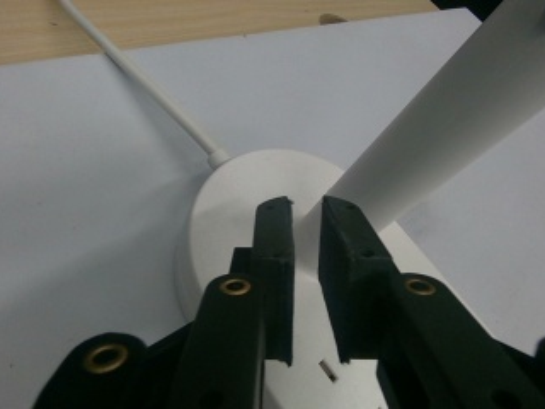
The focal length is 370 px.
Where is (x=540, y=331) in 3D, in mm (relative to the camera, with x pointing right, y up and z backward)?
(162, -77, -222)

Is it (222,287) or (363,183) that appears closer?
(222,287)

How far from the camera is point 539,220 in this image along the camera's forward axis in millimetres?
284

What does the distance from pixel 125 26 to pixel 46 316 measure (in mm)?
196

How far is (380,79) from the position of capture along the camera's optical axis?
29.8 centimetres

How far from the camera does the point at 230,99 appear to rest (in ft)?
0.72

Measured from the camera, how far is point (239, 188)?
14.9 cm

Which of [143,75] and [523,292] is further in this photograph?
[523,292]

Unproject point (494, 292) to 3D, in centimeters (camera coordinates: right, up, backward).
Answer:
(13.5, -5.3, -22.4)

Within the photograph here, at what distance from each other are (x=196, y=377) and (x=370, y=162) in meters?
0.08

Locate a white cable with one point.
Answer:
(166, 104)

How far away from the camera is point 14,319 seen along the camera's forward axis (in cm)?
12.4

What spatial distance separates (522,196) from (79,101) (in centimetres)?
31.6

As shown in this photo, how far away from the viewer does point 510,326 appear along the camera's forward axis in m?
0.21

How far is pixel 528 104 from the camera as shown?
7.5 cm

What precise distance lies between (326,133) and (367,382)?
0.15m

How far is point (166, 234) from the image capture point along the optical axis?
6.30 inches

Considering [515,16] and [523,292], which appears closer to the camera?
[515,16]
